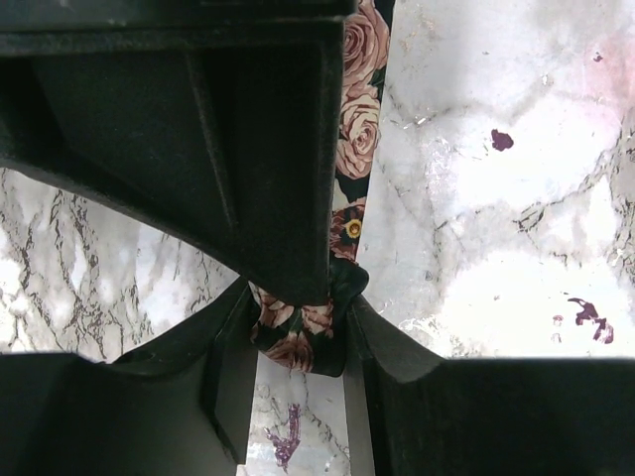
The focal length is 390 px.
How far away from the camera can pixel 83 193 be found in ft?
0.258

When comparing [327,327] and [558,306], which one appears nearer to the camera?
[327,327]

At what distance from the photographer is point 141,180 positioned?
8.3cm

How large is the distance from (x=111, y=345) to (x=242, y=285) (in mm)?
66

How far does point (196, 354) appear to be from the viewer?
0.078 metres

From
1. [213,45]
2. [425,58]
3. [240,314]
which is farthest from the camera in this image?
[425,58]

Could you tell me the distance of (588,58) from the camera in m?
0.151

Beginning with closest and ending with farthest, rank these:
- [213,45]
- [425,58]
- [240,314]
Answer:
[213,45]
[240,314]
[425,58]

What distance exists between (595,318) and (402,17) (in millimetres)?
144

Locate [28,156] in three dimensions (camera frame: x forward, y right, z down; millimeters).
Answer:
(70, -53, -16)

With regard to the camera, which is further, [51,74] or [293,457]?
[293,457]

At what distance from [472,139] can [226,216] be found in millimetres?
108

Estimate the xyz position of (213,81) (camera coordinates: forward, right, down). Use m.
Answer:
(0.067, -0.018, -0.028)

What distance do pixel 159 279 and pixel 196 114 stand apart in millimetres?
97

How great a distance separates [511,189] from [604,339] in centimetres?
7.4

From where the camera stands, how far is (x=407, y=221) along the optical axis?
154 millimetres

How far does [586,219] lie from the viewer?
155 mm

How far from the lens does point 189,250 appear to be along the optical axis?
0.499ft

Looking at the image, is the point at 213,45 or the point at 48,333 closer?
the point at 213,45

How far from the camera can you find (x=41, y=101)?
0.068m

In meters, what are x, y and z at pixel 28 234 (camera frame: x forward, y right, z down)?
(0.150, -0.114, -0.003)

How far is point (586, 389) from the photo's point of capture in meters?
0.034
